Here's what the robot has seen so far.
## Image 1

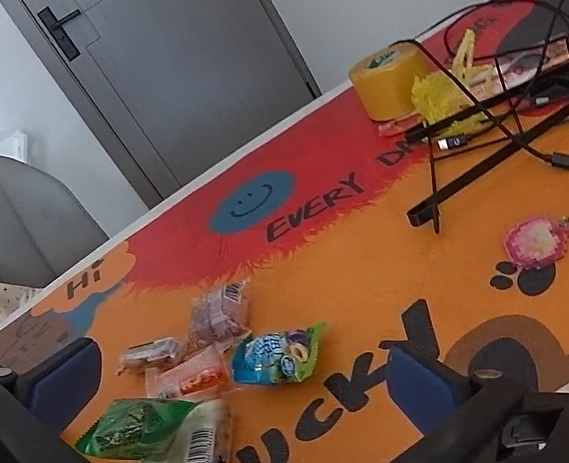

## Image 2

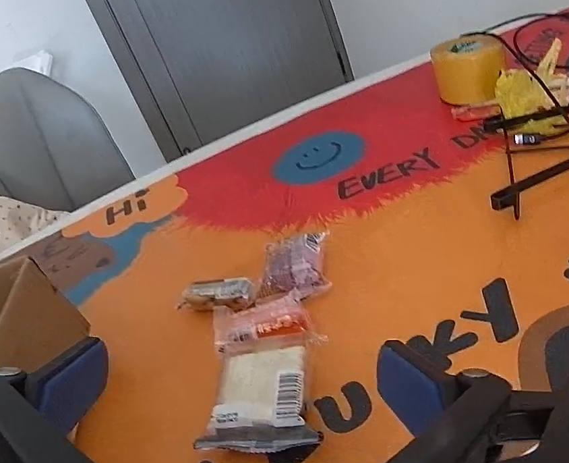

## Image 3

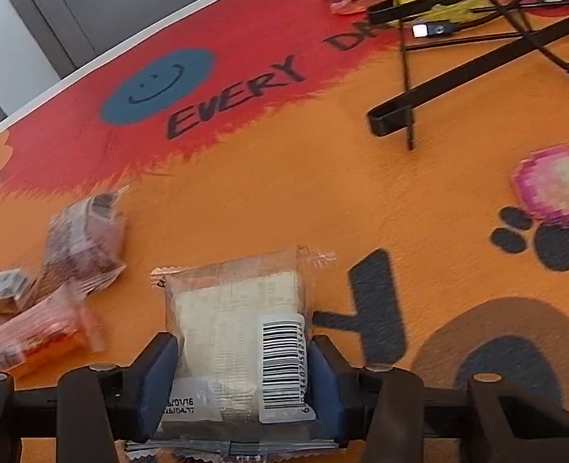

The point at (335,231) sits 208mm from the camera.
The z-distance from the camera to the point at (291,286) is 142mm.
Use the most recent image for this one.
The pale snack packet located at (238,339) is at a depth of 134mm.
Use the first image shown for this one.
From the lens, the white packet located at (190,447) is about 250mm away.
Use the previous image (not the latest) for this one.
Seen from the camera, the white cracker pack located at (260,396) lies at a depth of 260mm.
